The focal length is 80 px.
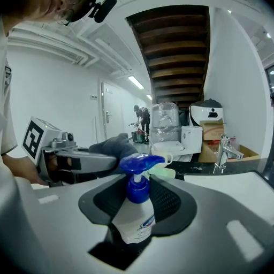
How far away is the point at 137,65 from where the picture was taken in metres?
1.83

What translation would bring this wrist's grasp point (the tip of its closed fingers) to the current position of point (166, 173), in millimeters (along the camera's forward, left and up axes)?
(211, -128, -106)

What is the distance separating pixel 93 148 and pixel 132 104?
3.67 m

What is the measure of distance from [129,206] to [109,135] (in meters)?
2.27

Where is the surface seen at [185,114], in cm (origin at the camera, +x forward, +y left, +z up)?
(167.9, -115.0, 53.5)

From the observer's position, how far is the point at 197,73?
1.12 m

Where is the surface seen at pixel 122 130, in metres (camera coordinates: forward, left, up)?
(2.912, 0.516, 0.242)

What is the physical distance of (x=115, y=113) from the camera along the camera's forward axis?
250.9 cm

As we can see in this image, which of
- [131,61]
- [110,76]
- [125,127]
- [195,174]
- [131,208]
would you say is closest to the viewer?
[131,208]

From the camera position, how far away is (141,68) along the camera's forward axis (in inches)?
77.53

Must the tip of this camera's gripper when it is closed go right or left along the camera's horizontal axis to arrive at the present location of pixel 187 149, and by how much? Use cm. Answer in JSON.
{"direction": "right", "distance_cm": 63.0}

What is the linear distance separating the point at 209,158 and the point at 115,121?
8.127ft

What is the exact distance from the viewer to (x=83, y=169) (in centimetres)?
10.9

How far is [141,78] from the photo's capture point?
2641 mm

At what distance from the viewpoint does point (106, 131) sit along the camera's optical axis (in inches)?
87.09

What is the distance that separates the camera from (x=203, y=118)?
3.134 ft

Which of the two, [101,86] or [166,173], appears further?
[101,86]

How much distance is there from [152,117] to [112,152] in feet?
4.44

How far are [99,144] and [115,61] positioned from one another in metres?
2.28

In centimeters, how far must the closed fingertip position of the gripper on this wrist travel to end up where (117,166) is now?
3.8

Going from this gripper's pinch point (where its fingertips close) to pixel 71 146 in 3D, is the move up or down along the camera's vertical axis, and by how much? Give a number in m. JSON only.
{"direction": "up", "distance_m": 0.028}

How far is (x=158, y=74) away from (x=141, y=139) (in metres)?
1.95

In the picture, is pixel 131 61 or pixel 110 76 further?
pixel 110 76

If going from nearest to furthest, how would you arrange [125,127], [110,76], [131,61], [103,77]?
[131,61] < [103,77] < [110,76] < [125,127]

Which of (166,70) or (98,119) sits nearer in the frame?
(166,70)

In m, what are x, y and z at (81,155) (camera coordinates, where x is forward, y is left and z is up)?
(0.109, 0.085, -0.028)

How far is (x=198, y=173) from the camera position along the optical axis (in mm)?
303
